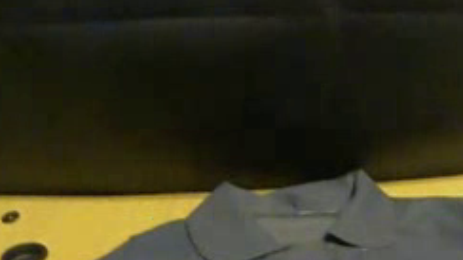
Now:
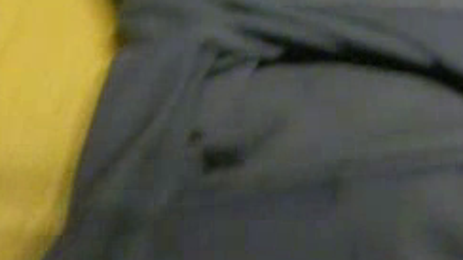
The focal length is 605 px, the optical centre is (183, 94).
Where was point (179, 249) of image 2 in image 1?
out of view
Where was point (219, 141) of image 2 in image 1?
out of view
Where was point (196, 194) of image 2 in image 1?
out of view
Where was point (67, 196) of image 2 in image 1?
out of view
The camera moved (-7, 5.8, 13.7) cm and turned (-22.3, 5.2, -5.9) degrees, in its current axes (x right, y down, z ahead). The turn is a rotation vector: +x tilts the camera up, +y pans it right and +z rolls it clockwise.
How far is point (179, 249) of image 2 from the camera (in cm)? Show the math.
Match in image 1: out of view, so can't triangulate
Depth ≈ 26.5 cm
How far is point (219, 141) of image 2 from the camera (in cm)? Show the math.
Match in image 1: out of view, so can't triangulate
Depth ≈ 31.5 cm
